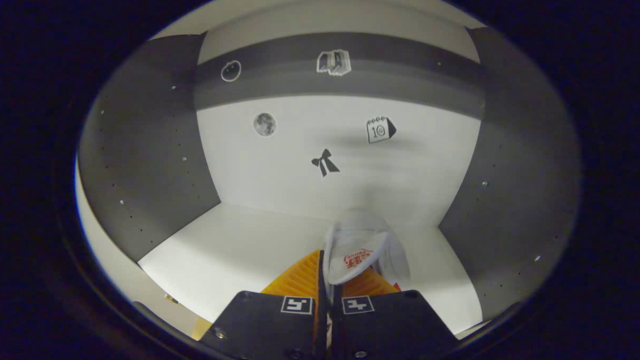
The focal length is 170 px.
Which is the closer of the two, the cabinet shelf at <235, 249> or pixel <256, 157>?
the cabinet shelf at <235, 249>

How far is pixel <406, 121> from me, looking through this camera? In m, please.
0.192 m

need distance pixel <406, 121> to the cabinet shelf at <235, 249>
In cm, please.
32.9 cm

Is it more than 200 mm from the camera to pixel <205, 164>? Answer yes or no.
yes

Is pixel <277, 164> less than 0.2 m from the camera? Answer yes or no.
no

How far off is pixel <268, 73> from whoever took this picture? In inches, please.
7.4 in

